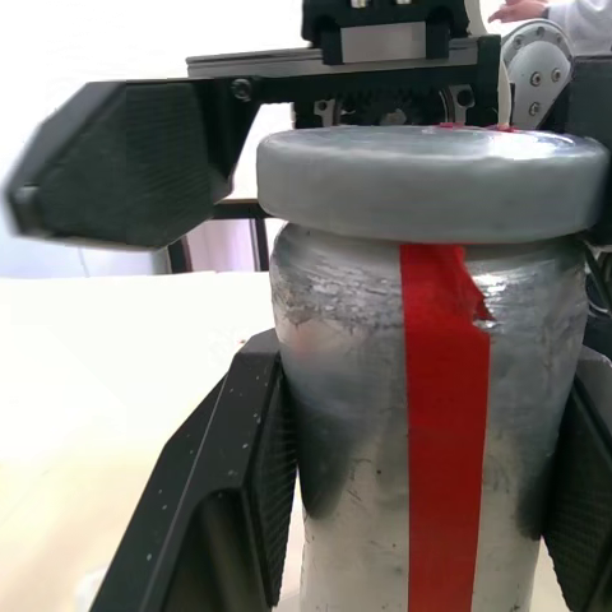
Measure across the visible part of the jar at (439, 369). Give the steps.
Real span ~ 4.0 cm
Edges: (284, 369), (574, 369)
Span in the image = 574 - 284 = 290 px
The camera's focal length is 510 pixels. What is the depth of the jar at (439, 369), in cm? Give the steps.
Distance = focal length * real span / span in the image = 510 * 4.0 / 290 = 7.0 cm
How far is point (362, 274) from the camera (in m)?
0.060
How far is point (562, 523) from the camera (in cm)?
7.3
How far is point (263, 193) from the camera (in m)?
0.067
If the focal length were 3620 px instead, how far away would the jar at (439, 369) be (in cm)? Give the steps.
Distance = focal length * real span / span in the image = 3620 * 4.0 / 290 = 49.9 cm
